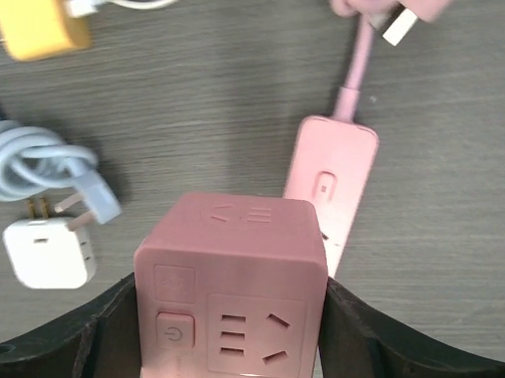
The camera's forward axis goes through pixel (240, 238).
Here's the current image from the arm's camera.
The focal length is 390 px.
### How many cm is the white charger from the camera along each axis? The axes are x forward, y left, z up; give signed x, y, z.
(30.0, 14.6, -1.5)

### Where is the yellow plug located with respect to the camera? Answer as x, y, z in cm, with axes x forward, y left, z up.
(22.7, 12.0, 12.3)

